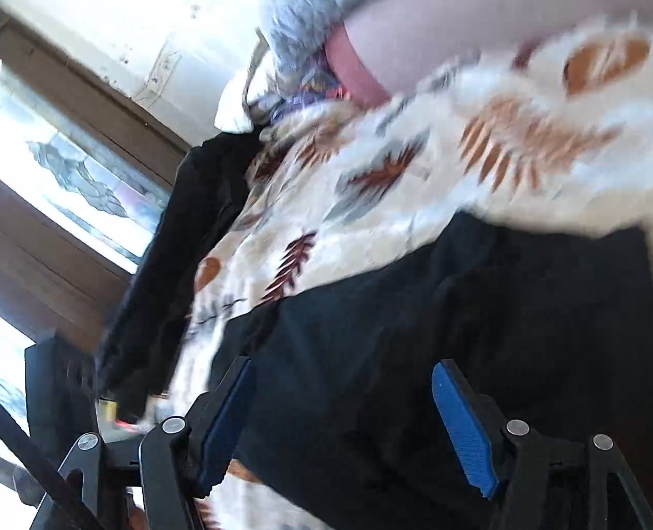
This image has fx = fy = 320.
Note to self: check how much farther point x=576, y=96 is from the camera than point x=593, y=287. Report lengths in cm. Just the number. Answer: 8.1
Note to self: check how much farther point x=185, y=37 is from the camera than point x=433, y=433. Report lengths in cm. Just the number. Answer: 67.9
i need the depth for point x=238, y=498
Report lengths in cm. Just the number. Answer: 22.7
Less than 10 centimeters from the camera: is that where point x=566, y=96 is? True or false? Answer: False.
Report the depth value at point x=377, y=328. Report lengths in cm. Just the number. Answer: 21.6
